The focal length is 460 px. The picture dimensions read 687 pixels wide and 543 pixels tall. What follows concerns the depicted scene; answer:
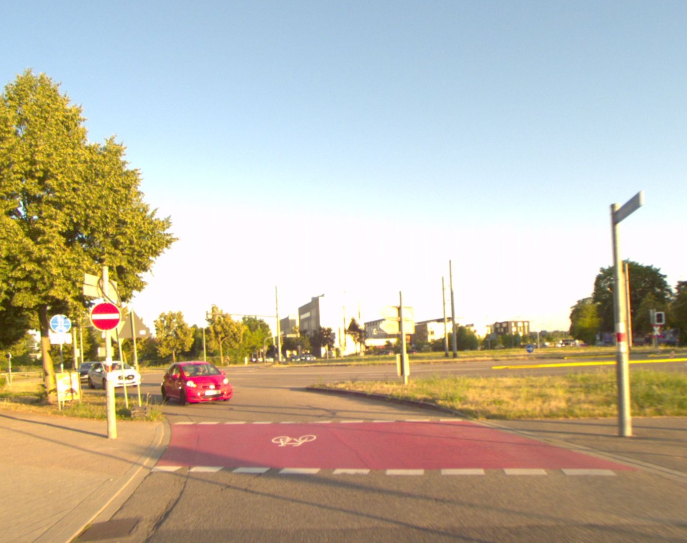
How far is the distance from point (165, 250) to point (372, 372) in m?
14.8

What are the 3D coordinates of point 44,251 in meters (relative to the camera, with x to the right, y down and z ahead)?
(-8.94, -0.50, 14.03)

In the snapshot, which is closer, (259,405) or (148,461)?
(148,461)

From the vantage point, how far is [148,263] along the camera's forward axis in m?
17.6

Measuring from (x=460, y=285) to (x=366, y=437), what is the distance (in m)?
37.3

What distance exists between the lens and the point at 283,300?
165ft

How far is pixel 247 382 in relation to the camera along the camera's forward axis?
24761 mm

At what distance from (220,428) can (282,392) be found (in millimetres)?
7985

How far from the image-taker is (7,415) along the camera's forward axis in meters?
14.3

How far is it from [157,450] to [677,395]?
11441 millimetres

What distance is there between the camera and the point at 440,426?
9142 millimetres

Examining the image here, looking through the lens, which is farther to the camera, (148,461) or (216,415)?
(216,415)

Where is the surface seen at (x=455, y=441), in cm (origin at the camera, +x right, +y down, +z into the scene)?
(197, 300, 773)

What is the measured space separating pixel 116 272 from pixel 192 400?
6.54 meters

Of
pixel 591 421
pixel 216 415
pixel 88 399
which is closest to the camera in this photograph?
pixel 591 421

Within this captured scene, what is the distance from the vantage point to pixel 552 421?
8828 millimetres

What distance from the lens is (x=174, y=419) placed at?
12.4m

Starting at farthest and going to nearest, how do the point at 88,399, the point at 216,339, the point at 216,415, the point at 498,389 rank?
the point at 216,339, the point at 88,399, the point at 498,389, the point at 216,415

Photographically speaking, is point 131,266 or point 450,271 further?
point 450,271

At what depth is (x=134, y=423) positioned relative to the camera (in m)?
11.3

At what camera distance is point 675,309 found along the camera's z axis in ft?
221

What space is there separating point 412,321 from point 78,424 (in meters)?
11.2

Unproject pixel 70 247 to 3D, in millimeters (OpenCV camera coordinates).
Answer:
(-9855, -766, 16919)
